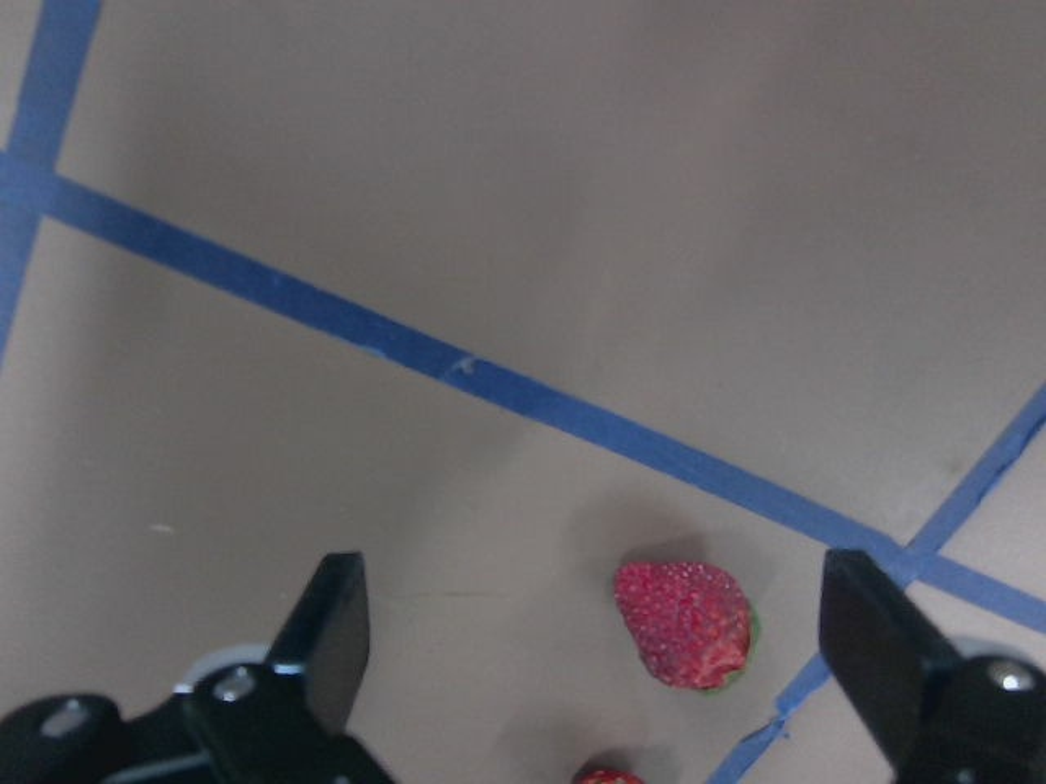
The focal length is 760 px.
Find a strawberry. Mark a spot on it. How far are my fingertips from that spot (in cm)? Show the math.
Where the fingertips would meet: pixel (590, 575), depth ≈ 15.9 cm
Strawberry: pixel (683, 611), depth ≈ 18.9 cm
Ahead = object depth - fingertip depth = 18.9 - 15.9 = 3.0 cm
Right of the fingertips ≈ 2.5 cm
Down from the fingertips ≈ 1.6 cm
Straight-line distance = √(ahead² + right² + down²) = √(3.0² + 2.5² + 1.6²) = 4.2 cm
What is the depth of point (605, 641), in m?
0.219
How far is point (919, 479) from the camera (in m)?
0.203
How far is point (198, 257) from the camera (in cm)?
16.6
